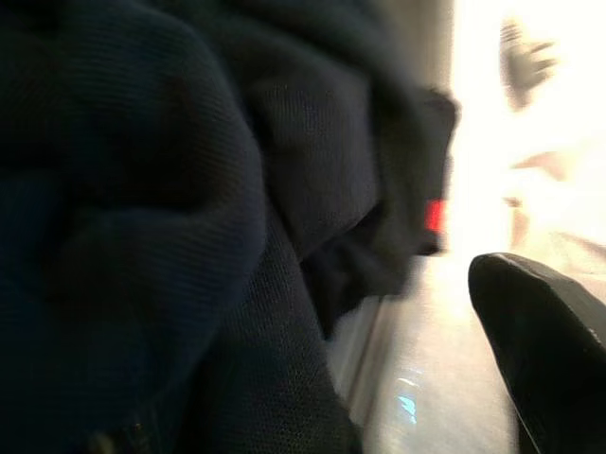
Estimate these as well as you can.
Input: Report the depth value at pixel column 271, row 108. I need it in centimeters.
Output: 6.3 centimeters
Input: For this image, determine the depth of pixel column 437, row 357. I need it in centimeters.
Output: 19.8 centimeters
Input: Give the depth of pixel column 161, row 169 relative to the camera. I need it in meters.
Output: 0.054 meters
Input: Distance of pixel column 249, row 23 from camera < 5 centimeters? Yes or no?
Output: no
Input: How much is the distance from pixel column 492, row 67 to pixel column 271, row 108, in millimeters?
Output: 278 millimeters
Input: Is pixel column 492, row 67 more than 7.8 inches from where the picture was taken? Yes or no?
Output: yes
